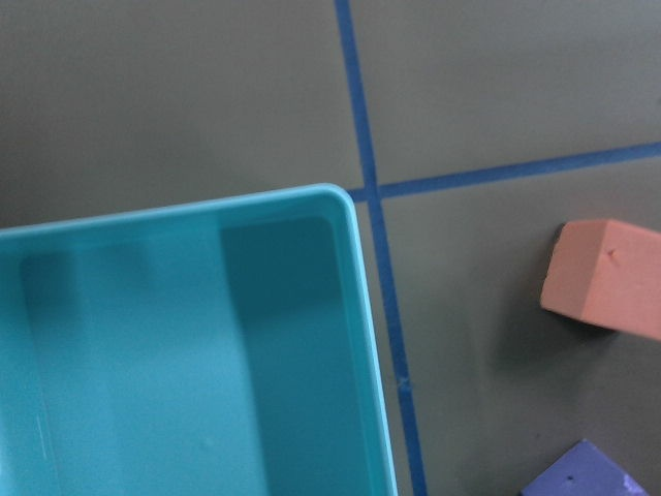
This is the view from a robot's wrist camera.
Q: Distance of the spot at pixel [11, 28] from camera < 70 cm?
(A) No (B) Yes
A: B
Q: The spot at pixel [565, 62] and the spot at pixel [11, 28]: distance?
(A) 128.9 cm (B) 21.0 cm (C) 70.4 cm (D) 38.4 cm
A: D
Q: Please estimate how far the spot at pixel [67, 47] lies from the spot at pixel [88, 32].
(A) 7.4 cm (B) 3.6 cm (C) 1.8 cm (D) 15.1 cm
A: C
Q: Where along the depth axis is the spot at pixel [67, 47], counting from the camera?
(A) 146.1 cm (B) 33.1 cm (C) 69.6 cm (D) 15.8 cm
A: B
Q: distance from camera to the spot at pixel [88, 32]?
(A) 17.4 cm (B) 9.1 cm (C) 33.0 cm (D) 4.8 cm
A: C
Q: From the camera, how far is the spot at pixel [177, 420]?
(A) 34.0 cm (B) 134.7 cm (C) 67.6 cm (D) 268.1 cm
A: A
